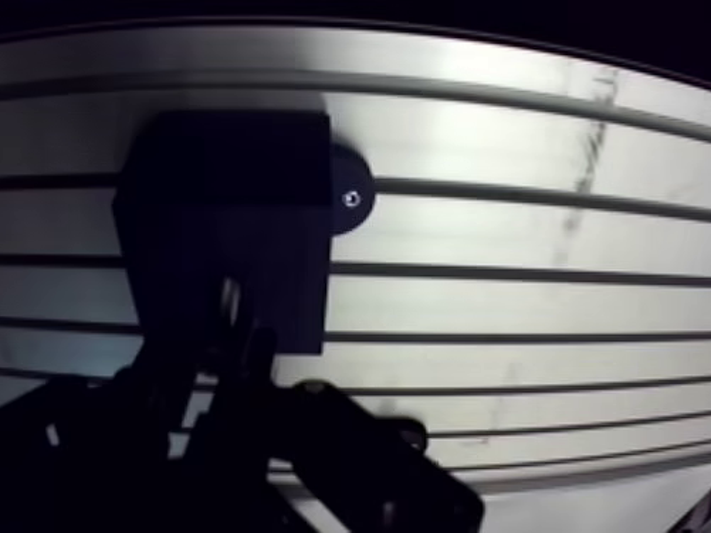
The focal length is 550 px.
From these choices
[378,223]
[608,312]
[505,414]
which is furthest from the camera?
[505,414]

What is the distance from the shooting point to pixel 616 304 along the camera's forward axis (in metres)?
0.315

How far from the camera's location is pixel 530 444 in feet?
1.322

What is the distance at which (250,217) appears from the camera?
175 mm

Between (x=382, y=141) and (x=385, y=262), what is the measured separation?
7.4cm

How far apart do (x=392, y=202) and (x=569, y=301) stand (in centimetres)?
13.2

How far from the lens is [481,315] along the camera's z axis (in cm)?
31.2

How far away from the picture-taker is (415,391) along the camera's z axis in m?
0.354

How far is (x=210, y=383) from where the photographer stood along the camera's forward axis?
33.4cm

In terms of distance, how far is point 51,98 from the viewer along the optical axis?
8.33 inches

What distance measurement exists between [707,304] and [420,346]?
0.210 meters

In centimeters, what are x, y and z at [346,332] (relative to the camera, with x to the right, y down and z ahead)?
(-0.5, 3.9, 32.0)

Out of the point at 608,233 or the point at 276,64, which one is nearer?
the point at 276,64

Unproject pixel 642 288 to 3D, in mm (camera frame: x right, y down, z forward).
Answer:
(181, 13, 309)

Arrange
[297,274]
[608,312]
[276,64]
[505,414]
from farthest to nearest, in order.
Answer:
[505,414] > [608,312] > [276,64] > [297,274]

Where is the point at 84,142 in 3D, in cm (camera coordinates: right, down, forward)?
(-12.6, -5.9, 22.7)

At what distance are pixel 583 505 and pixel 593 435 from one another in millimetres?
111

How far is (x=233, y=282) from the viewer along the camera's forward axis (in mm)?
189

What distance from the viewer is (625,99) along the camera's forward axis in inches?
9.18

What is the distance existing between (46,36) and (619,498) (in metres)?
0.586

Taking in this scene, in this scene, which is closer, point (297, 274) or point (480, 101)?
point (297, 274)

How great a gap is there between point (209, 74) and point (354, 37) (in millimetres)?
64
